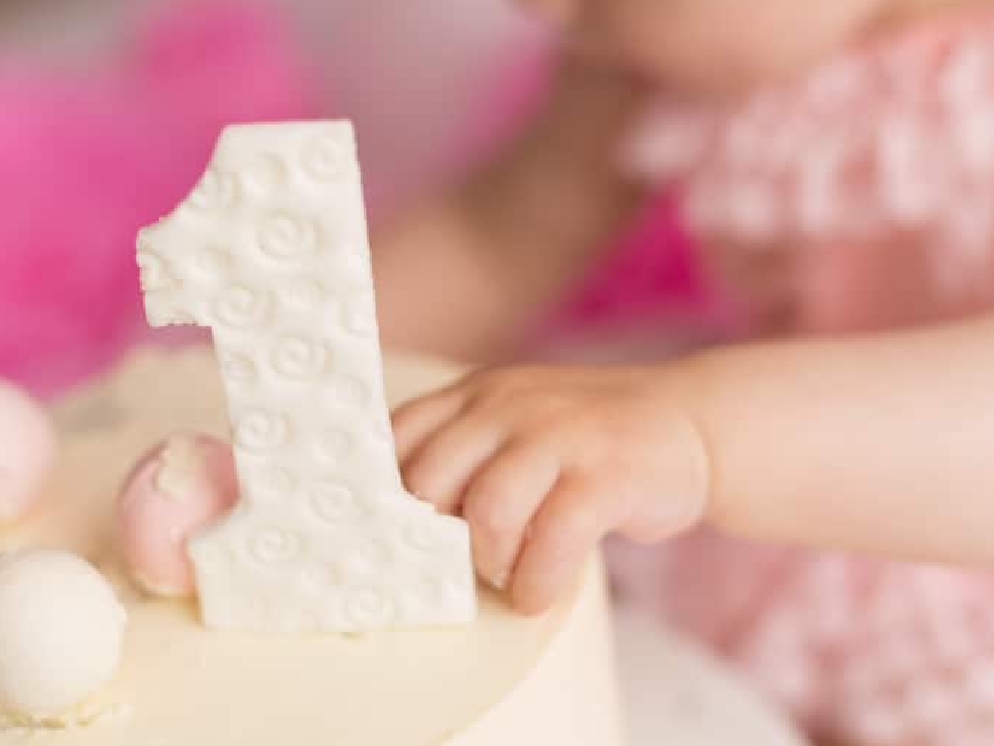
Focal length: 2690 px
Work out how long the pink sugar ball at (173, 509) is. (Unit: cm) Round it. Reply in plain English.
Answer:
About 3 centimeters.
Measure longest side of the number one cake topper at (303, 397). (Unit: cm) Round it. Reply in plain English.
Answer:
It's 9 centimeters long.
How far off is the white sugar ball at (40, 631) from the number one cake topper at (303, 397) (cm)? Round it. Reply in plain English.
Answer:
Just about 6 centimeters.
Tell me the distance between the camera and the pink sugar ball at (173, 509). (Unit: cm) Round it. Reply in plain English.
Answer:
It's about 49 centimeters away.
